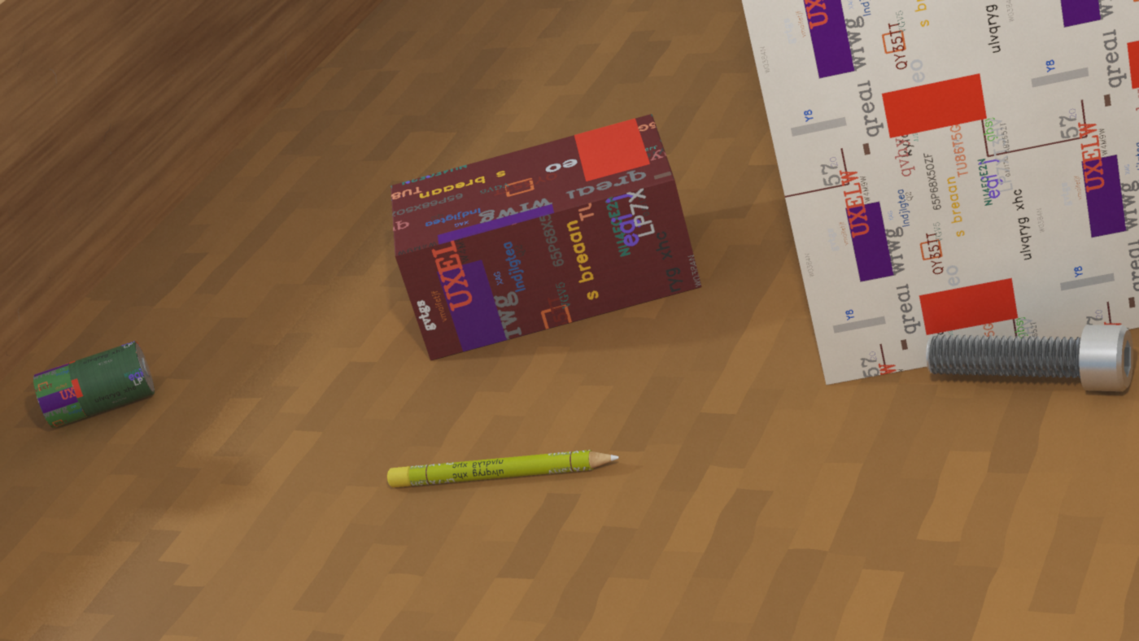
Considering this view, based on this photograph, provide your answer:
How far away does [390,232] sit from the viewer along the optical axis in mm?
1256

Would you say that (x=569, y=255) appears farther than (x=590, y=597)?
Yes

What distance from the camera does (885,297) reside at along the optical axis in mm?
966

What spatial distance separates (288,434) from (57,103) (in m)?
0.39

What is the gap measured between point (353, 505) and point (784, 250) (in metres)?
0.29

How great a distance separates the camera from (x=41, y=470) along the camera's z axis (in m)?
1.11

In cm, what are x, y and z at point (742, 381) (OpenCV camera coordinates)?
(8.8, 3.1, 101.6)

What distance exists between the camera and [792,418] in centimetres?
97.8

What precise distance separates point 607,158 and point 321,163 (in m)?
0.32

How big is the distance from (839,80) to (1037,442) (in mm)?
190

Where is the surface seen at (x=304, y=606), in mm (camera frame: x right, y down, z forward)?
(-126, 136, 947)

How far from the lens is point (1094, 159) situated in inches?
36.29

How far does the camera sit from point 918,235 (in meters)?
0.95

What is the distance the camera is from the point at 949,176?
930 millimetres

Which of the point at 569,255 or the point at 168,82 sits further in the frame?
the point at 168,82

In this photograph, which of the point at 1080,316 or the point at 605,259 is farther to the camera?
the point at 605,259

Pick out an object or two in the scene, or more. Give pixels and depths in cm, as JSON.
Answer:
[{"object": "box", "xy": [542, 237], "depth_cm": 107.8}, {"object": "bolt", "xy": [1040, 357], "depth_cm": 93.6}]

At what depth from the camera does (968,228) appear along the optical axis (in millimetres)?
944
